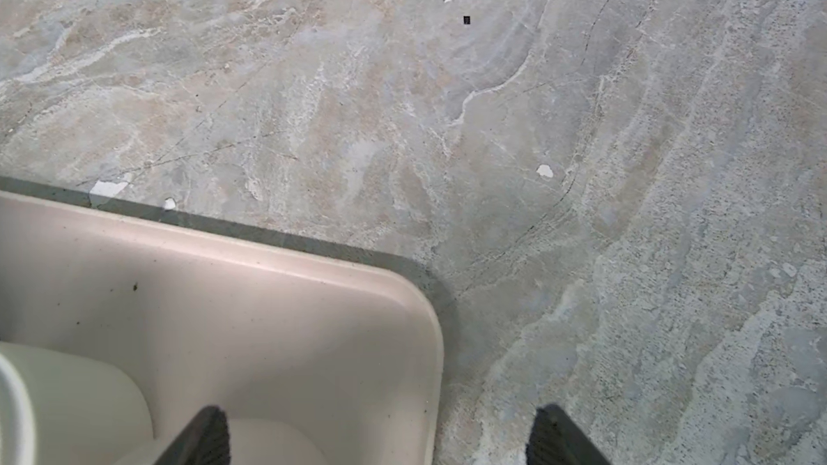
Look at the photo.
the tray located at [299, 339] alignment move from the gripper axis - Left by 3 cm and down by 8 cm.
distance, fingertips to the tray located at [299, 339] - 14 cm.
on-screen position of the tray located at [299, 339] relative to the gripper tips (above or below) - Above.
